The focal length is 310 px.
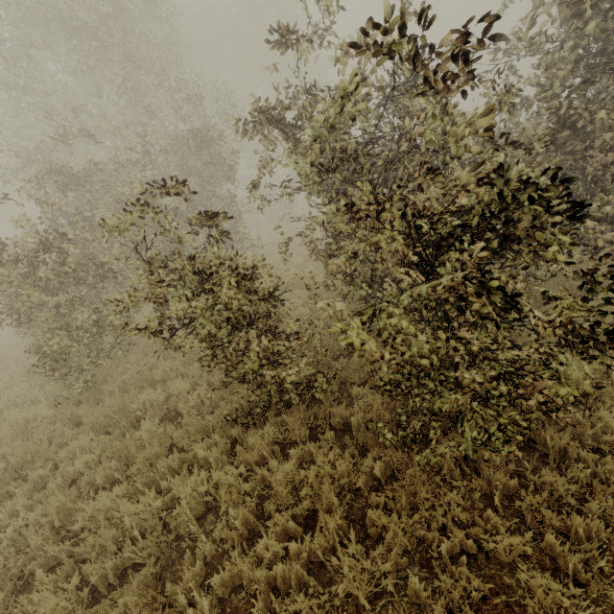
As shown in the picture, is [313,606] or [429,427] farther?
[429,427]

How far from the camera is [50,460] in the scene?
5336 millimetres

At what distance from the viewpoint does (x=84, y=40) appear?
8781mm

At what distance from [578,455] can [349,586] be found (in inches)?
126

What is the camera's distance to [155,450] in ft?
15.5

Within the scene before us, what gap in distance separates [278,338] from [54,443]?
498 cm

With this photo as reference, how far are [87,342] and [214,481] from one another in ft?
13.8

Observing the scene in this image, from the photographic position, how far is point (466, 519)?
3535 millimetres

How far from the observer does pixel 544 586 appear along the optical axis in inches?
104

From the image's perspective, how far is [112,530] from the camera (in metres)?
3.74

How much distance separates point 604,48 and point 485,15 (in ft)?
18.1

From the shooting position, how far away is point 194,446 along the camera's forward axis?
4.91 m

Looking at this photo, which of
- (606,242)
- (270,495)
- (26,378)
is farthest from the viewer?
(26,378)

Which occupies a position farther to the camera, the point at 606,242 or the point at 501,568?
the point at 606,242

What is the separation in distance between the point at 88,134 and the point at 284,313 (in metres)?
7.45

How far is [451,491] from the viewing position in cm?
384

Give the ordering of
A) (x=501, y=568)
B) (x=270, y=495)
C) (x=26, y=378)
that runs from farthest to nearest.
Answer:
(x=26, y=378) → (x=270, y=495) → (x=501, y=568)

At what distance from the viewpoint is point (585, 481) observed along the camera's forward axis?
3562mm

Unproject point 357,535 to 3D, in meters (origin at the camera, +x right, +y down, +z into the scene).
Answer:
(0.59, 2.69, 3.61)

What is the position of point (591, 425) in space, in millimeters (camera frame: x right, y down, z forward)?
(3587, 1494, 3871)

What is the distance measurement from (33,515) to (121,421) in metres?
1.77

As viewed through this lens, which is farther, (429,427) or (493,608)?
(429,427)

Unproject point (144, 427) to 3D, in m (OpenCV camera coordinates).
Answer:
(-2.82, 2.09, 5.33)
